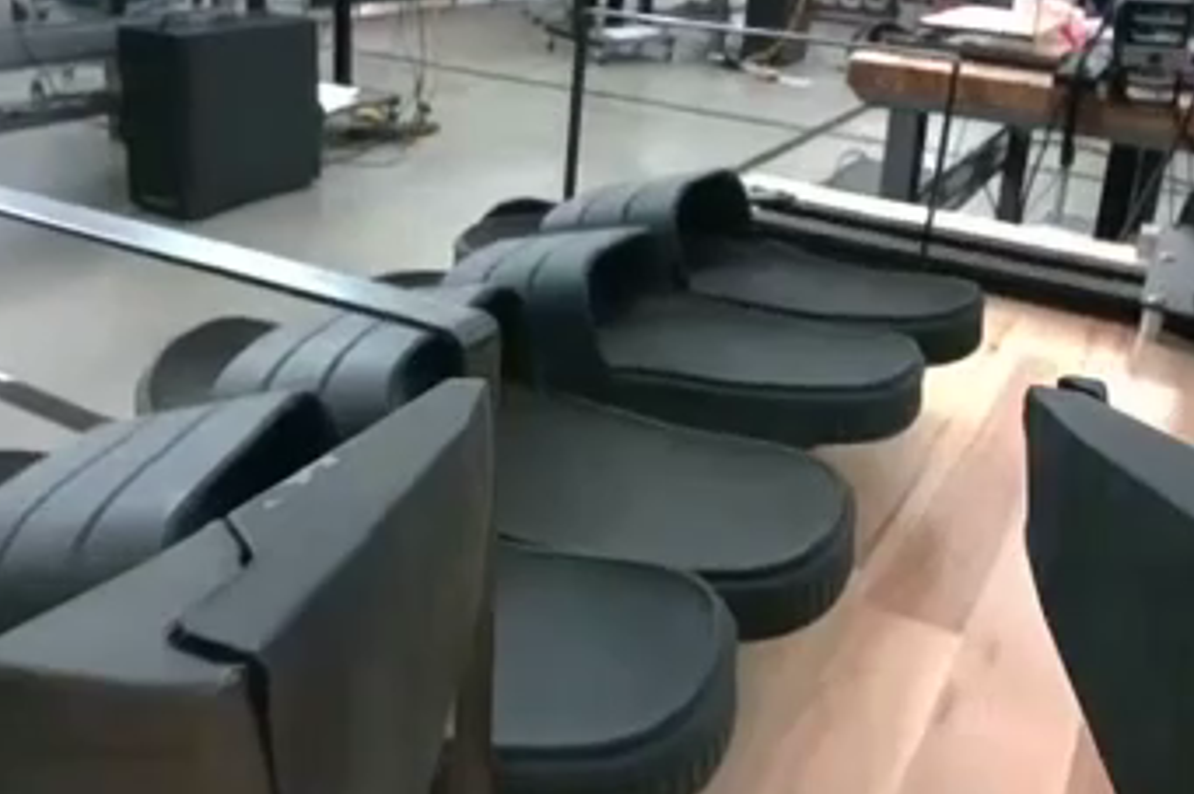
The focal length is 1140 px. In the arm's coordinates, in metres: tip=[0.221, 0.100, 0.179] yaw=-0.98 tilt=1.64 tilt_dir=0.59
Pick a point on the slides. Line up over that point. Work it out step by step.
Slides: pixel (705, 358)
Where the gripper would land: below the picture
Error right in the picture ~ 0.010 m
Error up in the picture ~ 0.317 m
Picture right, in the arm's axes = (cos(yaw), sin(yaw)) = (cos(-0.98), sin(-0.98)) = (0.557, -0.830)
Picture up, in the arm's axes = (-sin(yaw), cos(yaw)) = (0.830, 0.557)
Move = error right * picture right + error up * picture up = 0.010 * (0.557, -0.830) + 0.317 * (0.830, 0.557) = (0.269, 0.168) m
Target = tip + move = (0.221, 0.100) + (0.269, 0.168) = (0.490, 0.268) m
Length of the move = sqrt(0.269**2 + 0.168**2) = 0.317 m
Lined up before the move (within 0.02 m)? 0.317 >= 0.02, so no
